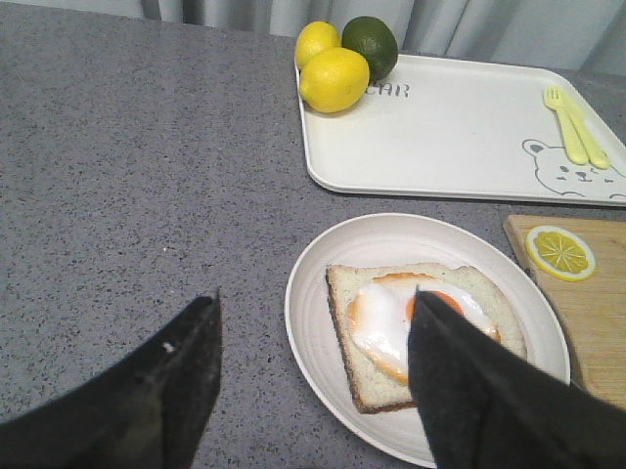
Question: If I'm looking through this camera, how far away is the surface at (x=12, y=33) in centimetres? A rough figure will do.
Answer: It's about 55 cm away.

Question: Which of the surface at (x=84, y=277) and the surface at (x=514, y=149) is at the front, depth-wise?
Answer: I'd say the surface at (x=84, y=277).

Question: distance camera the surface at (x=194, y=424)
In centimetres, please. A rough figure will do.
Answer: The depth is 9 cm.

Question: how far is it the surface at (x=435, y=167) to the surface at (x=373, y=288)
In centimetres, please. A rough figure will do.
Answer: Roughly 20 cm in a straight line.

